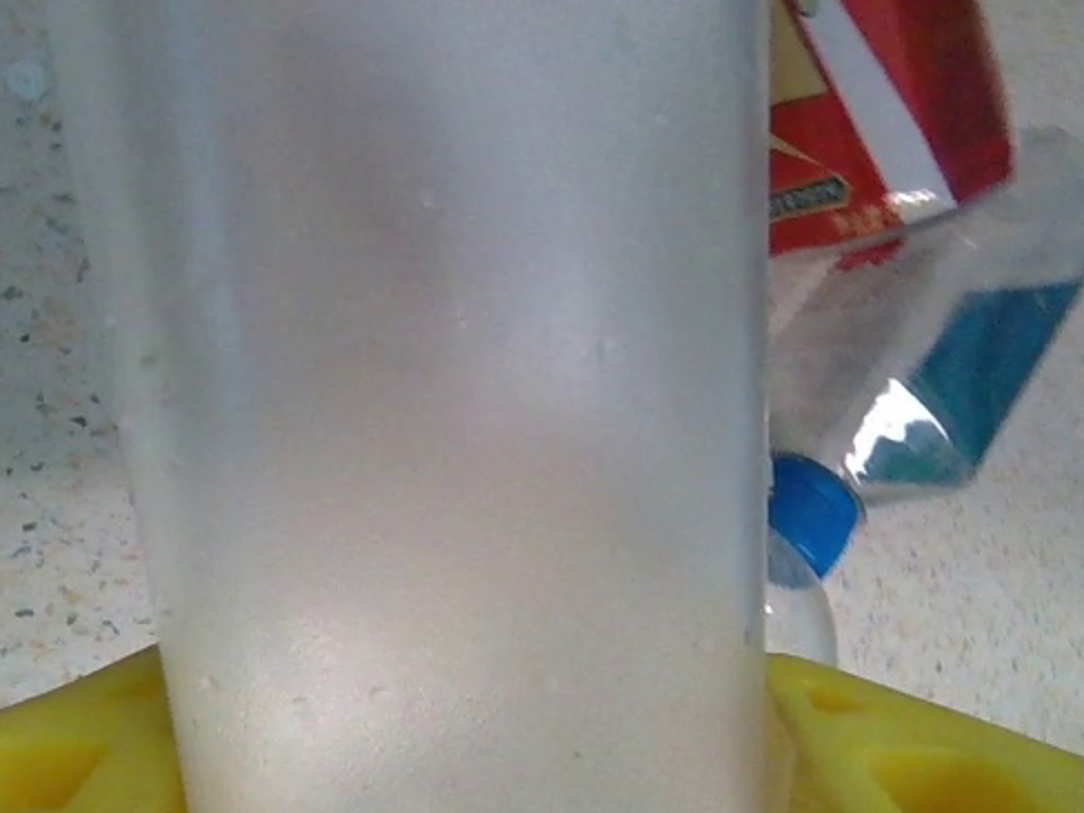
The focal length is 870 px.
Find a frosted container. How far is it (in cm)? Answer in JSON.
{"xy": [418, 114], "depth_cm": 5.5}
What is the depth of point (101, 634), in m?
0.165
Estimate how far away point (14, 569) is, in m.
0.158
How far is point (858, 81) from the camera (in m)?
0.196
